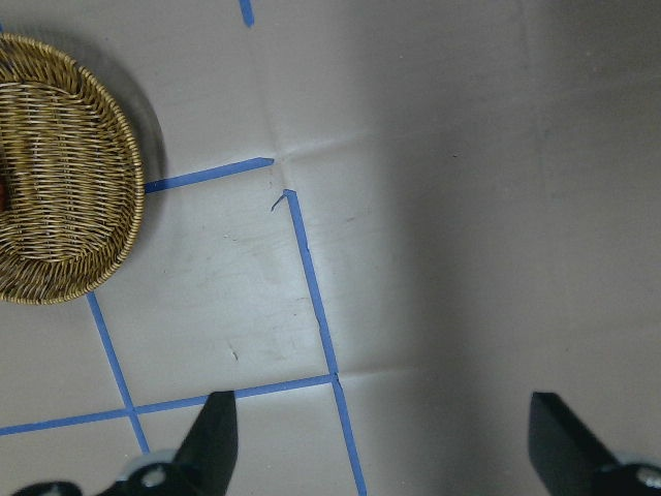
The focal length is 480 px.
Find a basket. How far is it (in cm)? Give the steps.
Pixel: (72, 180)
Edge pixels: (71, 58), (71, 298)
Size in the image = 298 - 58 = 240 px
True size ≈ 22.3 cm
Distance from the camera = focal length · true size / size in the image = 480 · 22.3 / 240 = 44.6 cm
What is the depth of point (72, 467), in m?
0.565
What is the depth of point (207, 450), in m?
0.118
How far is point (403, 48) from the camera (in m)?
0.429
